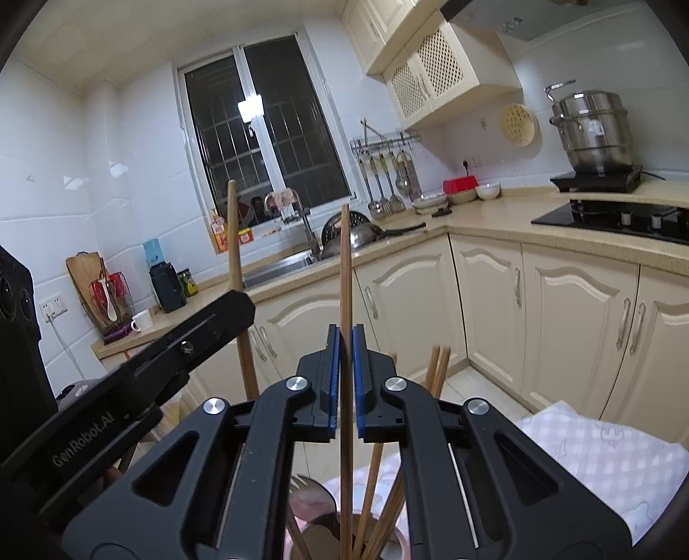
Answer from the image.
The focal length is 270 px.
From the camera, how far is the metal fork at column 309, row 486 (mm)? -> 129 mm
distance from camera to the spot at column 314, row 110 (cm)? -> 145.2 cm
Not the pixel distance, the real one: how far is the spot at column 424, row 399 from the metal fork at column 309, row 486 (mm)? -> 130 mm
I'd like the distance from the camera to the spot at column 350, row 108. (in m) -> 1.420 m
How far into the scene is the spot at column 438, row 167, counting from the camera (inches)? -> 62.9 in
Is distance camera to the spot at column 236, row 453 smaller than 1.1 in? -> no
